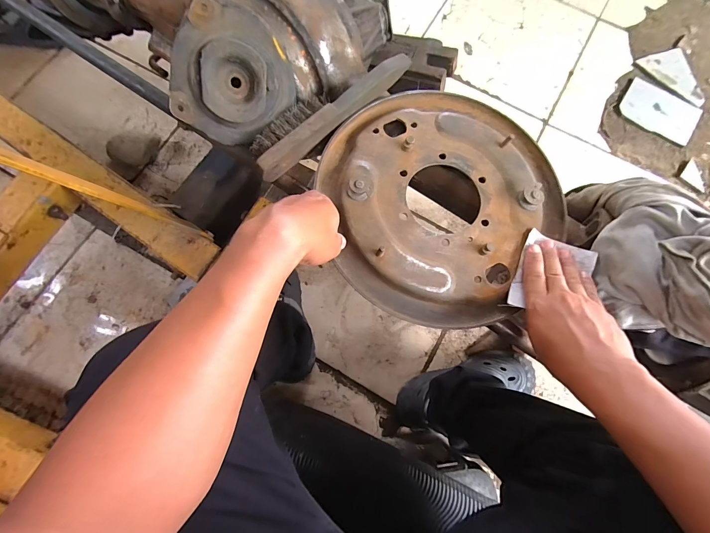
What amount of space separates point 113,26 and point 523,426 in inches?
35.86

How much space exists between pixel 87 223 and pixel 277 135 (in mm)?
619

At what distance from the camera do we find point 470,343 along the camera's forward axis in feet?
2.306

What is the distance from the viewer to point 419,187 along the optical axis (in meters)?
0.455

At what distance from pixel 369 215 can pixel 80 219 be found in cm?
72.5

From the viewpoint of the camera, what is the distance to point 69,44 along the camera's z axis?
16.99 inches

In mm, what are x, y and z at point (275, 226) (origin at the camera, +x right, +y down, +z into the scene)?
(-60, -30, 244)

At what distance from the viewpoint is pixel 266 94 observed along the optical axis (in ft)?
1.243

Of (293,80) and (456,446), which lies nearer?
(293,80)

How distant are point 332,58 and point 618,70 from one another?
902mm

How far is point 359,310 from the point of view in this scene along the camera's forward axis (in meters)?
0.714

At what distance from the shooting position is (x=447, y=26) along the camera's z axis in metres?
0.898

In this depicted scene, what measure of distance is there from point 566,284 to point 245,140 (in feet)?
1.348

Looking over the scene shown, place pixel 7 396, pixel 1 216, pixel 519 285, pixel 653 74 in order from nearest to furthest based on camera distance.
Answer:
pixel 519 285
pixel 1 216
pixel 7 396
pixel 653 74

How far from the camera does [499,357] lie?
0.660 m

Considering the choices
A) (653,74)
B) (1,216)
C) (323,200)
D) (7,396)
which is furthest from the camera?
(653,74)

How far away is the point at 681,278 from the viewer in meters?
0.309

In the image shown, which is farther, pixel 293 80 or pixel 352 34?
pixel 352 34

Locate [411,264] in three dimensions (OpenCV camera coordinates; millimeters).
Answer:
(63, -3, 362)

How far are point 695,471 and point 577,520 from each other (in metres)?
0.103

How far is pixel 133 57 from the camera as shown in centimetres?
85.8

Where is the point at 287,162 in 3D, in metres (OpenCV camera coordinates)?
(-0.082, -0.125, 0.388)

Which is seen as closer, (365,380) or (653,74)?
(365,380)
